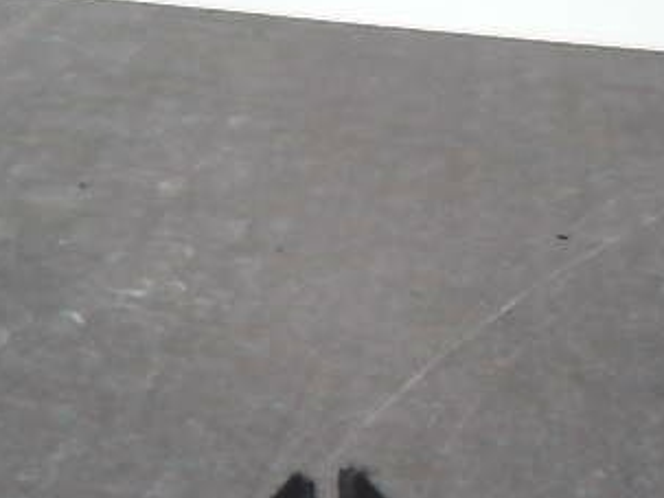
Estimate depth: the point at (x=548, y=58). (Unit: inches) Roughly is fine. Estimated at 27 inches.
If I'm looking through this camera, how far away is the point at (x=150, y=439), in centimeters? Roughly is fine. Looks like 32 centimeters.
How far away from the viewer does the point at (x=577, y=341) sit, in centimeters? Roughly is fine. Its depth is about 39 centimeters.
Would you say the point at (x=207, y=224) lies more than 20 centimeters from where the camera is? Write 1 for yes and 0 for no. 1
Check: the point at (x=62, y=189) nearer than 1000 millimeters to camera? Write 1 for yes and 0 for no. 1
